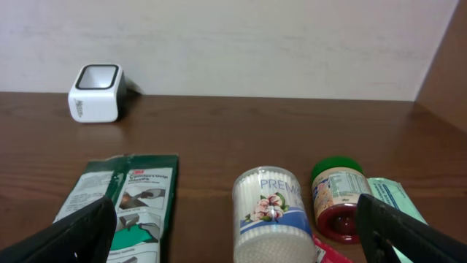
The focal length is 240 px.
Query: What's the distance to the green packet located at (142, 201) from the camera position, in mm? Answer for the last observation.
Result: approximately 282 millimetres
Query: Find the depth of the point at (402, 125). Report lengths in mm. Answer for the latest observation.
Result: approximately 535 millimetres
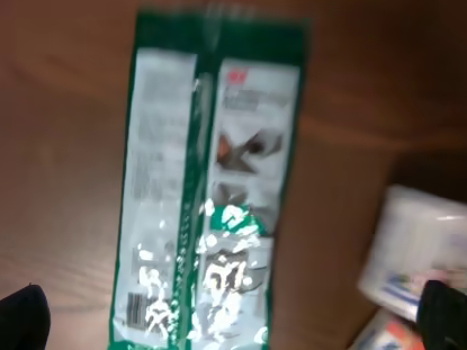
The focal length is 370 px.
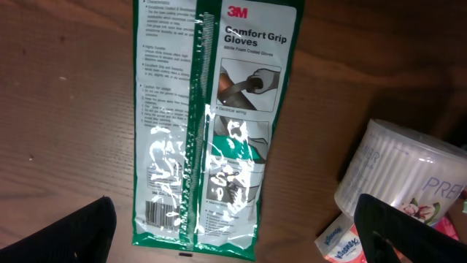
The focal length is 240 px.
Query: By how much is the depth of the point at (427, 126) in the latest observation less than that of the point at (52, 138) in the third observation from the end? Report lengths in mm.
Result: 184 millimetres
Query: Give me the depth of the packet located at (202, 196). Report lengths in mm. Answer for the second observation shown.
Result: approximately 290 millimetres
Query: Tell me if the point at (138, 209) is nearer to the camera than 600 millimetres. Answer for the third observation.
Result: yes
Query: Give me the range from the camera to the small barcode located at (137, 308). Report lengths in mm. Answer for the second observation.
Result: approximately 307 millimetres
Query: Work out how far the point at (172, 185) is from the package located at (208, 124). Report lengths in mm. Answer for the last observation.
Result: approximately 75 millimetres
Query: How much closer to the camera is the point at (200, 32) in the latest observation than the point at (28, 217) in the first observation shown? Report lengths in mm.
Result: 84 millimetres
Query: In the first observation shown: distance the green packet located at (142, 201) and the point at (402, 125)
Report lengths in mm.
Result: approximately 563 millimetres
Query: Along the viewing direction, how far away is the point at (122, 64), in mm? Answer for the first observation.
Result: approximately 571 millimetres
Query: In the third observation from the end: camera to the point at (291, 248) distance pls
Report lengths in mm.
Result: approximately 201 millimetres
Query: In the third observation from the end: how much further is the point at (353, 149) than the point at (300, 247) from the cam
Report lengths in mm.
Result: approximately 236 millimetres
